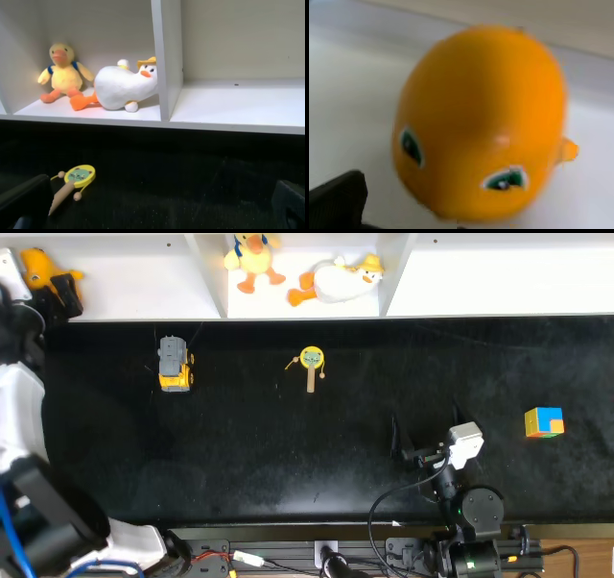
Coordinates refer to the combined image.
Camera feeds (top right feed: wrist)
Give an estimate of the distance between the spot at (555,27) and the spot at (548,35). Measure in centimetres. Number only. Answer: 1.2
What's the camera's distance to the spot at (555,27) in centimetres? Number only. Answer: 23.6
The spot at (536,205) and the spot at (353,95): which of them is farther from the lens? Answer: spot at (353,95)
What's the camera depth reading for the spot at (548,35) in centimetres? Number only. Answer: 24.6
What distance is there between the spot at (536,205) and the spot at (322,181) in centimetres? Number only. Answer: 15.2
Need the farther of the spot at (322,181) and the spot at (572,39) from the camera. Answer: spot at (572,39)
